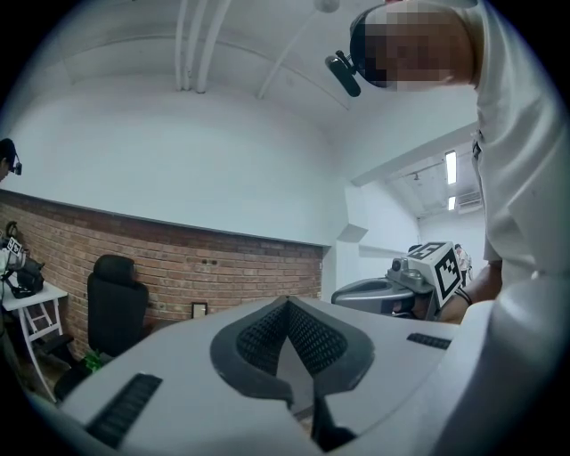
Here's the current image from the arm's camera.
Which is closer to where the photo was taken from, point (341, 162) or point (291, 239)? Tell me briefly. In the depth comparison of point (341, 162) and point (291, 239), the closer one is point (291, 239).
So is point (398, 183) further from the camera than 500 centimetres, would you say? nope
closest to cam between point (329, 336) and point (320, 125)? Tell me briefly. Looking at point (329, 336) and point (320, 125), the camera sits closer to point (329, 336).
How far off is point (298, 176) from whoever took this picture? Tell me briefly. Seen from the camera, point (298, 176) lies at a depth of 129 centimetres.
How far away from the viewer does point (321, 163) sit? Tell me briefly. The distance from the camera to point (321, 163) is 150 centimetres.
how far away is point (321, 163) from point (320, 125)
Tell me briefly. The distance of point (320, 125) from point (321, 163) is about 77 centimetres.
